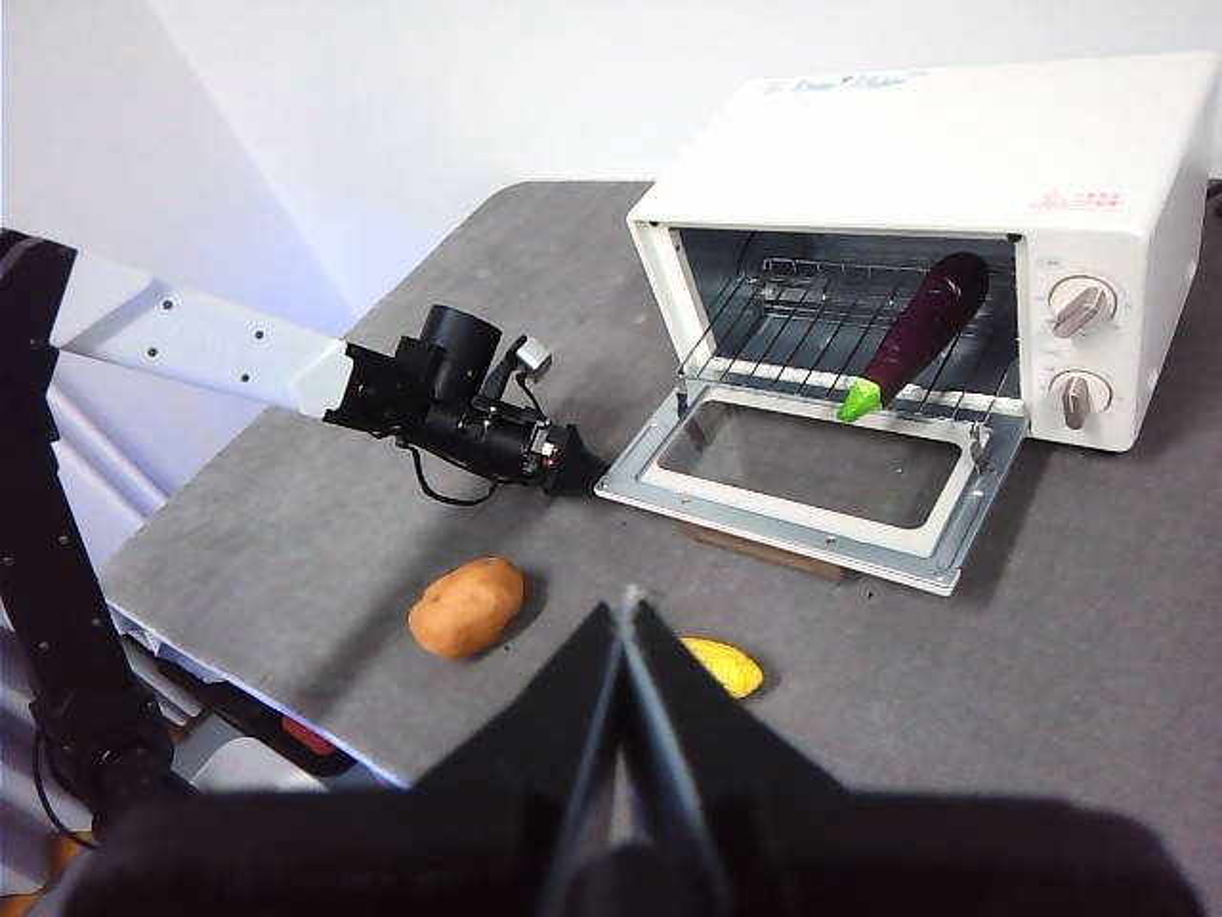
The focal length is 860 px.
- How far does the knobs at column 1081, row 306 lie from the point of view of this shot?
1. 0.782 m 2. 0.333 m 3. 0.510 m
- 3
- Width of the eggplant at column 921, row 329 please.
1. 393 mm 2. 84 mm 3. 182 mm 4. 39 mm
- 4
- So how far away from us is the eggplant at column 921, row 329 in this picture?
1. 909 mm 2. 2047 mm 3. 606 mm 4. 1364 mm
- 3
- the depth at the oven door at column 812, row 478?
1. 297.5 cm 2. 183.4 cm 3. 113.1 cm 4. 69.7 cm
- 4
